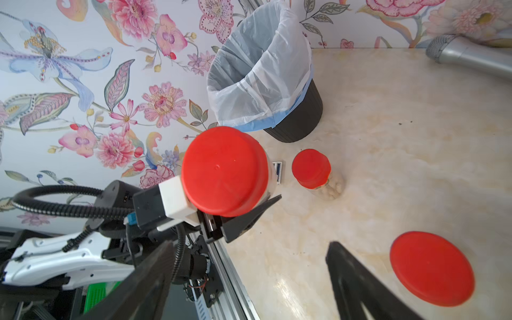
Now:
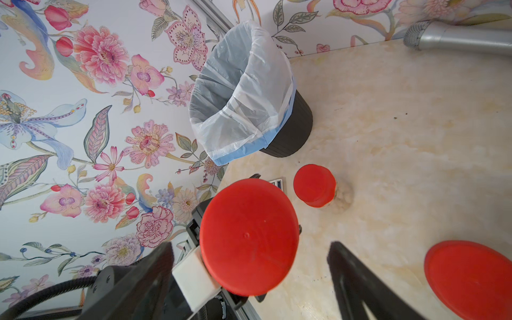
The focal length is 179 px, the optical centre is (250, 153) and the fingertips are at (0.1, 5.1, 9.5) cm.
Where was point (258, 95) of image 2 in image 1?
[276, 75]
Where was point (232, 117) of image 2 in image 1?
[248, 91]
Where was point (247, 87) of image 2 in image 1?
[266, 64]
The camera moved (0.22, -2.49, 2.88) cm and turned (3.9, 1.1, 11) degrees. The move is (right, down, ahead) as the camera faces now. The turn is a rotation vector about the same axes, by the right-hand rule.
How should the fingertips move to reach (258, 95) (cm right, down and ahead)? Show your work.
In image 1: (276, 75)
Lens distortion: small, but non-square pixels can throw off triangulation
Estimated depth ≈ 31.7 cm
Right of the camera ≈ 1.5 cm
Down from the camera ≈ -9.6 cm
Offset = (right, down, depth) − fingertips = (1.5, -9.6, 31.7) − (0.1, 5.1, 9.5) = (1.4, -14.7, 22.2) cm
Is that point where the fingertips would close? no
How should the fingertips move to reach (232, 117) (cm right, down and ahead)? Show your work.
In image 1: (248, 91)
Lens distortion: small, but non-square pixels can throw off triangulation
Estimated depth ≈ 33.8 cm
Right of the camera ≈ -3.3 cm
Down from the camera ≈ -6.3 cm
Offset = (right, down, depth) − fingertips = (-3.3, -6.3, 33.8) − (0.1, 5.1, 9.5) = (-3.4, -11.4, 24.3) cm
Is that point where the fingertips would close? no
